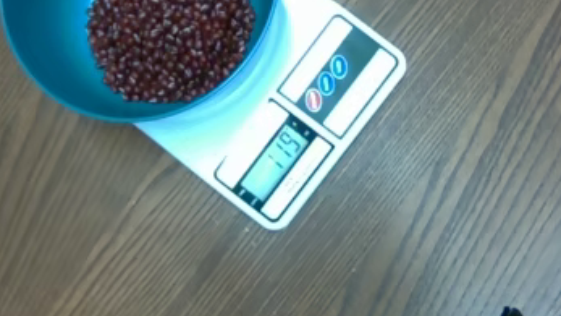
* **the surface at x=188, y=300 camera depth:** 378 mm
* **distance from the surface at x=188, y=300 to the surface at x=461, y=127:** 229 mm
* **dist the surface at x=361, y=15 to the surface at x=207, y=311:** 240 mm
* **range the surface at x=264, y=261 to the surface at x=527, y=174:** 190 mm
* **the surface at x=361, y=15 camera depth:** 383 mm
* **lens-to-surface at x=207, y=311 distance:** 376 mm
